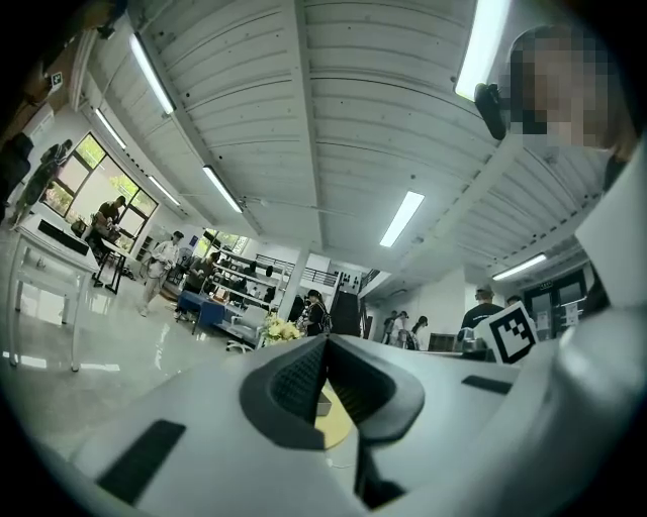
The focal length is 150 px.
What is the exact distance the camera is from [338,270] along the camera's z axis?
611.6 cm

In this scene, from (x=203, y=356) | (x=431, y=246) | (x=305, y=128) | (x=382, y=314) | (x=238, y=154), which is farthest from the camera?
(x=382, y=314)

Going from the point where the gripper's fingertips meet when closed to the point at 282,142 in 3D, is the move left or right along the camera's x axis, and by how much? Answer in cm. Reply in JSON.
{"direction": "left", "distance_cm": 52.9}

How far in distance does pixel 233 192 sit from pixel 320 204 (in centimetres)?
196.4

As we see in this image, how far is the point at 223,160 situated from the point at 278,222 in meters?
1.821

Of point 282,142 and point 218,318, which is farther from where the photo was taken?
point 218,318

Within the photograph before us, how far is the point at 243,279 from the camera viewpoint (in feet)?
10.470

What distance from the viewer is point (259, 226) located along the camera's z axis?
4.005m

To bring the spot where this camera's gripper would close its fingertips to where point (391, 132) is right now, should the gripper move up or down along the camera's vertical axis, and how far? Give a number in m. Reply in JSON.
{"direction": "up", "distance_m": 1.372}

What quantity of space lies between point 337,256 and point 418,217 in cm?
211.1

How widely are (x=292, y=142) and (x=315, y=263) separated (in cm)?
480.5

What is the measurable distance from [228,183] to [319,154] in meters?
2.042

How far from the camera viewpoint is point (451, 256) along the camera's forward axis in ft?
8.639

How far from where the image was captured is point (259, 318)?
8.943 ft

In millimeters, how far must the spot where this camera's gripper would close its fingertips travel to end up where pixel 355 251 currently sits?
3786

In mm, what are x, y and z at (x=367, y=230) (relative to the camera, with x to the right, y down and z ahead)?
(870, -596, 2880)

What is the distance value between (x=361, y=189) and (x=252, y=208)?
8.282 feet

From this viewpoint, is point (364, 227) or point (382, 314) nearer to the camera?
point (364, 227)

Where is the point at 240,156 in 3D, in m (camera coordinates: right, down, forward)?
(-1.293, -1.645, 1.922)

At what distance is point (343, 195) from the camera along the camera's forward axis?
7.354 feet

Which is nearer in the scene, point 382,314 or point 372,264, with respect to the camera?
point 372,264

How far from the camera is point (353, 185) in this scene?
2008mm

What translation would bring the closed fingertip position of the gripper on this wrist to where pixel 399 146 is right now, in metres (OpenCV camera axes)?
(0.820, -1.290, 1.201)

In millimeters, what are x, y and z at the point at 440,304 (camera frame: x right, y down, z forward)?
(2835, 1053, 3077)

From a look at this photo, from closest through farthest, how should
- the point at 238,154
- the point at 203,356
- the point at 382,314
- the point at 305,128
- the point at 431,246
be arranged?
the point at 305,128 → the point at 203,356 → the point at 238,154 → the point at 431,246 → the point at 382,314

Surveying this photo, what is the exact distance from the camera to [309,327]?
98.90 inches

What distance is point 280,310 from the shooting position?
3.322 metres
